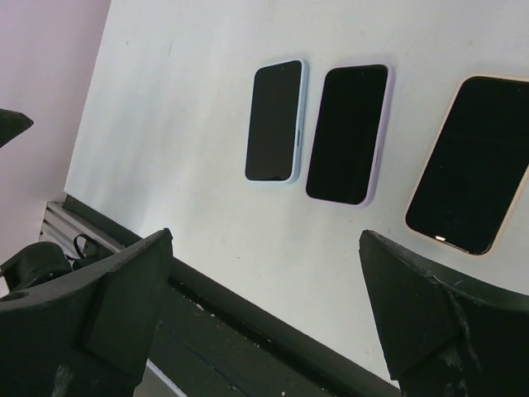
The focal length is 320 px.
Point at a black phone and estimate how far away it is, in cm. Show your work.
Pixel: (278, 99)
Edges: (270, 181), (281, 62)
Apparent size = sqrt((281 - 270)^2 + (181 - 62)^2) = 120 px
True size: about 14.6 cm
Distance from the camera = focal length * true size / apparent size = 320 * 14.6 / 120 = 38.9 cm
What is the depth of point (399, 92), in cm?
31.9
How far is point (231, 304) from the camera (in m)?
0.420
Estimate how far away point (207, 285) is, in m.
0.445
